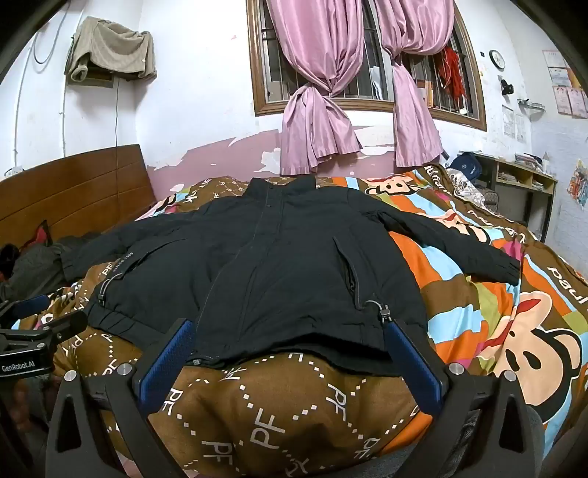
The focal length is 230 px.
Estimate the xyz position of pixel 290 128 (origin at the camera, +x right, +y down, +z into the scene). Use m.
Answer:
(0.000, -0.771, 1.216)

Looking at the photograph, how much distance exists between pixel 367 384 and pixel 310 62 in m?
1.55

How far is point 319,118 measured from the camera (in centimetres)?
115.5

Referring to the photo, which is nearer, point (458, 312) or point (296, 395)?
point (296, 395)

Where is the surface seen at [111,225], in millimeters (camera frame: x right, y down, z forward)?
(-1024, -175, 987)

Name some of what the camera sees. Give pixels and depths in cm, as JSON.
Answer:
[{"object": "jacket", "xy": [286, 264], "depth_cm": 29.5}]

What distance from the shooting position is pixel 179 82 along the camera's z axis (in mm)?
1080

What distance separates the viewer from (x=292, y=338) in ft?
0.59

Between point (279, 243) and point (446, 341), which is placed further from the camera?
point (279, 243)

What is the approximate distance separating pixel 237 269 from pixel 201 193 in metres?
0.89

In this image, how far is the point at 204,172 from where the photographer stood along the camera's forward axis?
139.4 cm

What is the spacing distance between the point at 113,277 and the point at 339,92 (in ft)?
4.98

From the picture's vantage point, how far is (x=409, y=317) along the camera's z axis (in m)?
0.21

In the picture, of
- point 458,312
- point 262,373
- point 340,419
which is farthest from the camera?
point 458,312

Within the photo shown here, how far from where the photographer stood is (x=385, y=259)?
0.29m

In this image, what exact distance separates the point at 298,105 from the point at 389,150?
2.170ft

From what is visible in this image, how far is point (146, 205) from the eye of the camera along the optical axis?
4.345ft

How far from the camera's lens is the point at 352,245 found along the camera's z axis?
0.34 meters
